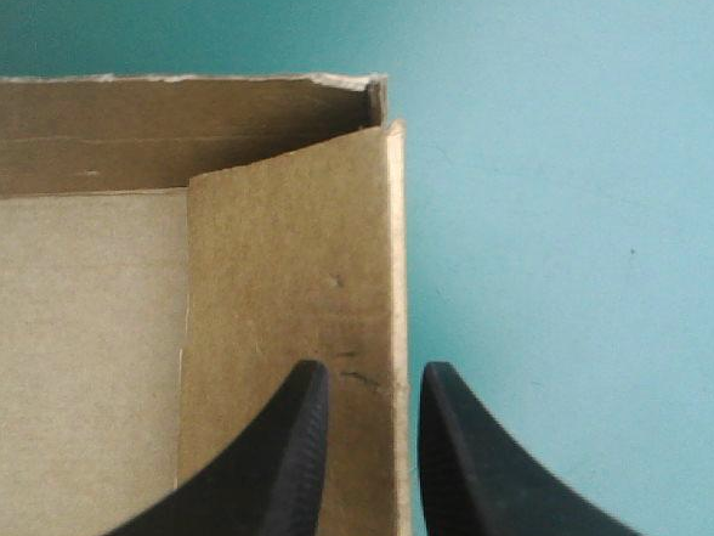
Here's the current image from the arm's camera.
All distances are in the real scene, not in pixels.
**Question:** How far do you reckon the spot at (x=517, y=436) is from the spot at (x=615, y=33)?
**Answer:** 17.1 centimetres

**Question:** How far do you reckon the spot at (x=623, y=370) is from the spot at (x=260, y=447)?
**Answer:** 20.1 centimetres

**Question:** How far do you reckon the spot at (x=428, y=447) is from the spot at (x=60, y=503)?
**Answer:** 20.1 centimetres

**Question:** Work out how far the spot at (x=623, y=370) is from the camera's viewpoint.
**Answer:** 24.5 centimetres

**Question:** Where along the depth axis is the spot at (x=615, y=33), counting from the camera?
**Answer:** 24.5 centimetres

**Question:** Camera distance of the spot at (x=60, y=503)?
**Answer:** 24.7 centimetres

